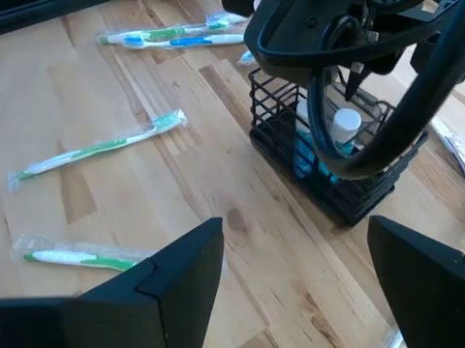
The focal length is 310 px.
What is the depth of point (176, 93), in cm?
40.8
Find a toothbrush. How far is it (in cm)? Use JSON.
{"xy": [50, 256], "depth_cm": 29.5}
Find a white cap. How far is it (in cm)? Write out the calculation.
Location: (348, 120)
Endpoints: (342, 143), (350, 110)
Apparent span = √((350 - 342)² + (143 - 110)²) = 34 px
Physical span ≈ 2.8 cm
Depth = focal length · physical span / apparent span = 310 · 2.8 / 34 = 25.5 cm
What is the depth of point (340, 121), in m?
0.260
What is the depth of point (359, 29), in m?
0.178
